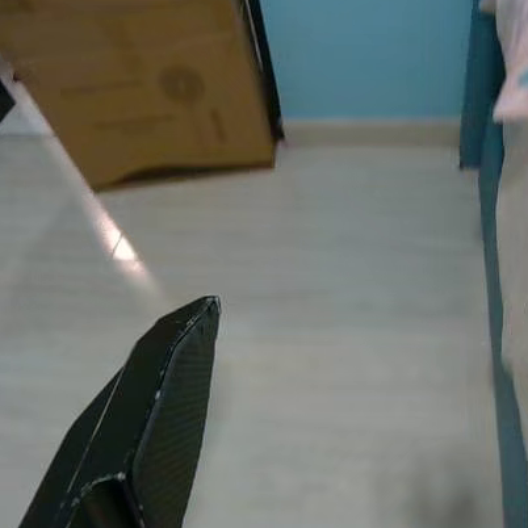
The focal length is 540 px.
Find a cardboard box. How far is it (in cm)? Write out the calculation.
Pixel: (130, 46)
Edges: (22, 81), (255, 50)
Apparent size = √((255 − 22)² + (81 − 50)²) = 235 px
Real size ≈ 42.0 cm
Depth = focal length × real size ÷ apparent size = 540 × 42.0 ÷ 235 = 96.5 cm
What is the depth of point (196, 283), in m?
0.989
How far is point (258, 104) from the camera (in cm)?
107.4
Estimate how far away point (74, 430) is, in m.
0.073
